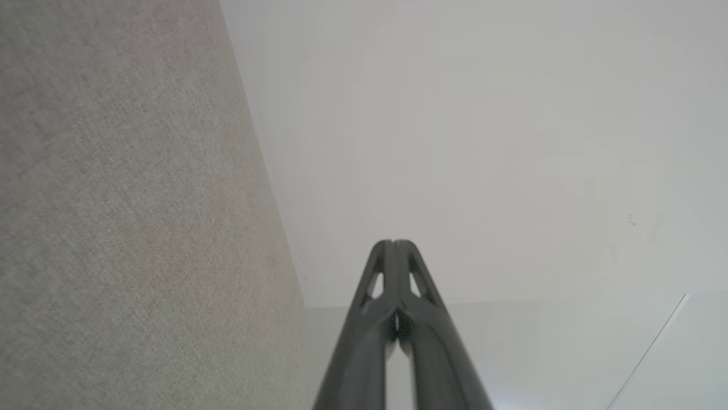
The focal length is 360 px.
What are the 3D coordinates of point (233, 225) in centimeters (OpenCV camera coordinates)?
(-11.5, 1.8, 32.8)

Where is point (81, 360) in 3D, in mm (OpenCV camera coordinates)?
(-129, 71, 172)

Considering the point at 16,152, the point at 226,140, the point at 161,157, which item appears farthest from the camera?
the point at 226,140

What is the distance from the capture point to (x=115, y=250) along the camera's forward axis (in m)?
0.19

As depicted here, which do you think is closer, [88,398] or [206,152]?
[88,398]

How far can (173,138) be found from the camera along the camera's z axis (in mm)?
245

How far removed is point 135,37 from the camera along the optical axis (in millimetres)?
213

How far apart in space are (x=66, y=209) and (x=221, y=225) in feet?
0.46

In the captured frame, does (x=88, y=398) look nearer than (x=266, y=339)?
Yes

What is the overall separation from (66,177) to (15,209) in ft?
0.09

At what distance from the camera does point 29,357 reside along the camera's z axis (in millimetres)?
149

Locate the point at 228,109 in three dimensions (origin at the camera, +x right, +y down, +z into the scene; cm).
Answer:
(-12.3, -8.7, 33.4)

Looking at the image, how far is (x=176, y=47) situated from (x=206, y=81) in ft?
0.14

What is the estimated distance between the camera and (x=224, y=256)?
30.7 centimetres

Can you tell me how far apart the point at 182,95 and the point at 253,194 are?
0.14m

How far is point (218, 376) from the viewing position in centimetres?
28.9

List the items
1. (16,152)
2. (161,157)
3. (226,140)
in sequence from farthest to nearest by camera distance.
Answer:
(226,140)
(161,157)
(16,152)

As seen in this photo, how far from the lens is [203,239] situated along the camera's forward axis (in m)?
0.28

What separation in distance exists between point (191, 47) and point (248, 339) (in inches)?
10.17

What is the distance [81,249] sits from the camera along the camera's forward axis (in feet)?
0.57

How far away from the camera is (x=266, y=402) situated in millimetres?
392

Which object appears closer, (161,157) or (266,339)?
(161,157)
